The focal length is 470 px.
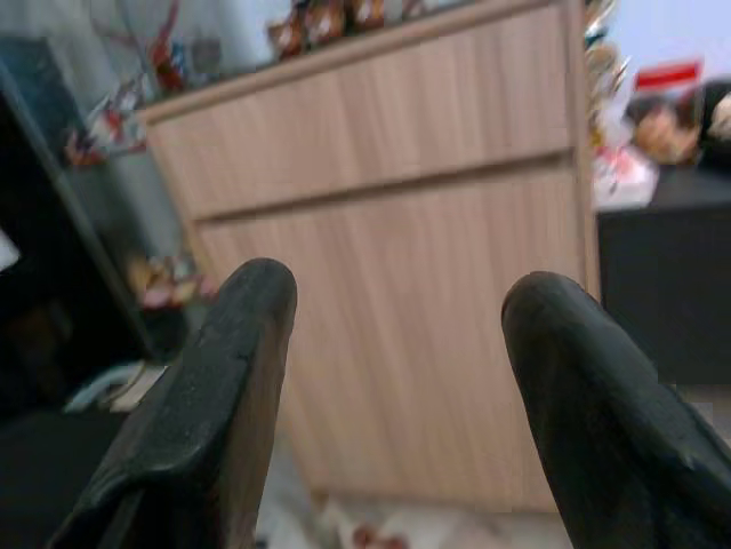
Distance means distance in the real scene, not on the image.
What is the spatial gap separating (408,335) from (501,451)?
265mm

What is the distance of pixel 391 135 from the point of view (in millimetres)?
560

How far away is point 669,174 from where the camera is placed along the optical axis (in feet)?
2.632

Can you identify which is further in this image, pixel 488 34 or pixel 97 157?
pixel 97 157

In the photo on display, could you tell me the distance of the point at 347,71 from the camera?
538 millimetres

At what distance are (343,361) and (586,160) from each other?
18.51 inches

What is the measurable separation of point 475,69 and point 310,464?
77.9 centimetres

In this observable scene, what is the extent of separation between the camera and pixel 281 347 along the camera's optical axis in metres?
0.097

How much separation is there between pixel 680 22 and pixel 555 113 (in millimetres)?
637

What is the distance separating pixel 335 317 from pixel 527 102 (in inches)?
16.05

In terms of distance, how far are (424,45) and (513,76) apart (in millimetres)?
102

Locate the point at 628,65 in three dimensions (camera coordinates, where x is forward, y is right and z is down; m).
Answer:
(0.937, 0.531, -0.424)

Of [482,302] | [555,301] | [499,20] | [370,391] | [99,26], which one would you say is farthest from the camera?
[99,26]

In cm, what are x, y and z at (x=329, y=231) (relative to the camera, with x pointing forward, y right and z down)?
(65.0, -5.5, -5.9)

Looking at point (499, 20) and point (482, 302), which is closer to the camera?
point (499, 20)

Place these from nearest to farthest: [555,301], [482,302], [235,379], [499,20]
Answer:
[235,379]
[555,301]
[499,20]
[482,302]

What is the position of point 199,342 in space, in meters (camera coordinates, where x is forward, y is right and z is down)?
(0.069, -0.025, 0.010)

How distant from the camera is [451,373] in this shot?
71.5 centimetres

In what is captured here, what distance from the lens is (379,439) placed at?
32.92 inches

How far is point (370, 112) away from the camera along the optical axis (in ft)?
1.814

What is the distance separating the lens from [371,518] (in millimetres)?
963

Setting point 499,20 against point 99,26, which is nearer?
point 499,20

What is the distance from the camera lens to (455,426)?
2.520 feet
